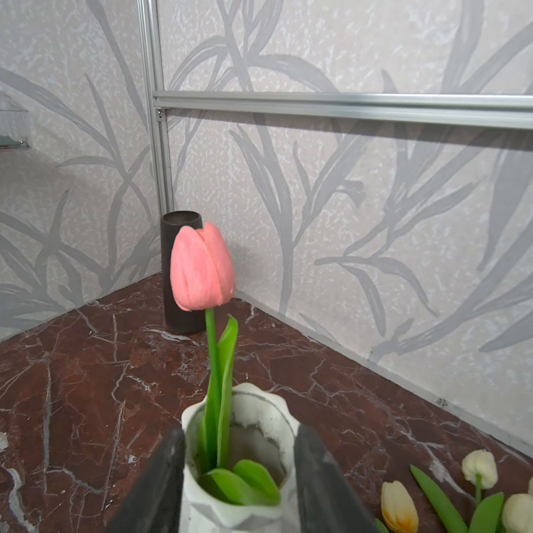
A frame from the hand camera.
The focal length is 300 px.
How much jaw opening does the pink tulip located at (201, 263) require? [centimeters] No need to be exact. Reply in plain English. Measured across, the pink tulip located at (201, 263) comes to 4 cm.
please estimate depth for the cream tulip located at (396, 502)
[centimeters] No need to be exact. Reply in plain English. The cream tulip located at (396, 502) is at a depth of 33 cm.
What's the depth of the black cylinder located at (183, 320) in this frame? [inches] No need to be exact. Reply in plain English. The range from the camera to the black cylinder located at (183, 320) is 23 in.
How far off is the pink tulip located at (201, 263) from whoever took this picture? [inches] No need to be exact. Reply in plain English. In this image, the depth of the pink tulip located at (201, 263) is roughly 6 in.
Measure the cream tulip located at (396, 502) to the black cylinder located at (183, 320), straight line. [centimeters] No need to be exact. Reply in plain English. Straight-line distance, the cream tulip located at (396, 502) to the black cylinder located at (183, 320): 40 cm.
